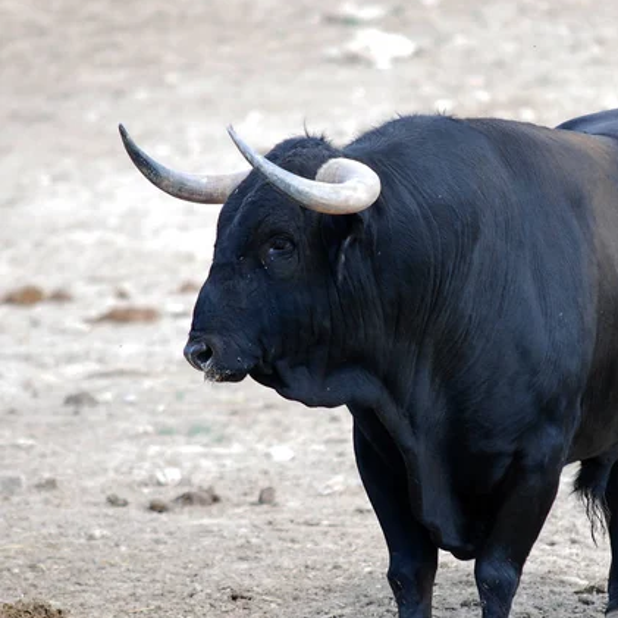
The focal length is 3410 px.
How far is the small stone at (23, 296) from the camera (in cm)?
3037.5
